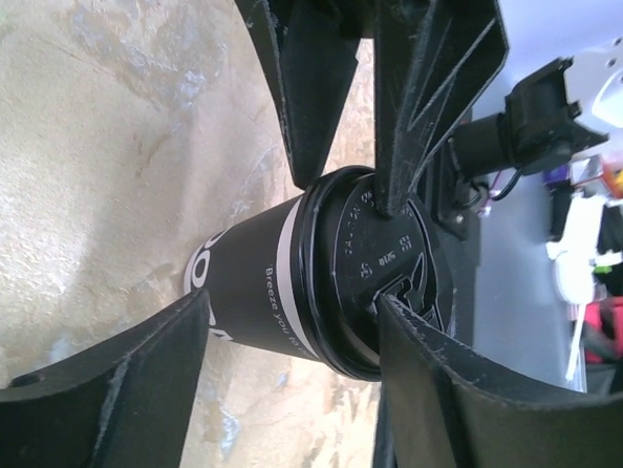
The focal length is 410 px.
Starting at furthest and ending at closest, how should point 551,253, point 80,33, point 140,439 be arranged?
point 551,253, point 80,33, point 140,439

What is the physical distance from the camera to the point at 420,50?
127 mm

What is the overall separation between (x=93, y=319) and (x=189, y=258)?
5.8 cm

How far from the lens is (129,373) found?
0.08m

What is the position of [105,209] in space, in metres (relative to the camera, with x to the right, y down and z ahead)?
(-0.102, -0.012, 0.202)

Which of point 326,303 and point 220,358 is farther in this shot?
point 220,358

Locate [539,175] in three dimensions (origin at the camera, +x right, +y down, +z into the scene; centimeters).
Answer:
(41.9, -10.7, 74.4)

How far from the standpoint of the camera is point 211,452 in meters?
0.22

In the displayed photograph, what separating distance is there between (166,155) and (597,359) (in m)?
0.95

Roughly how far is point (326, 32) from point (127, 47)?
119 mm

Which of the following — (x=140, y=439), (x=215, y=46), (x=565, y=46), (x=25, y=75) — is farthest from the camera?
(x=565, y=46)

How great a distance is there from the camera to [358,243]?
148 mm

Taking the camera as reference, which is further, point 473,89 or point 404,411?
point 473,89

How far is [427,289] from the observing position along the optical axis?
17.6cm

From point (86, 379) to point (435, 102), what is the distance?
142mm

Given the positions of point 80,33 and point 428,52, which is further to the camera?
point 80,33

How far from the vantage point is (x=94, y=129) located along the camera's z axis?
0.20 meters

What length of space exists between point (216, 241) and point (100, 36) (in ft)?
0.41

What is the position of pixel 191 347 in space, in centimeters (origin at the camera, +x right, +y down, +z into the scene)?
(-3.7, 3.5, 12.6)

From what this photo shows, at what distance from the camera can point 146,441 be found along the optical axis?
9.1 centimetres

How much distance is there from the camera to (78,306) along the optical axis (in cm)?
18.7

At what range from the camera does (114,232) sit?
0.667 feet

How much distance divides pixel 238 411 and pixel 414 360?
0.576 ft
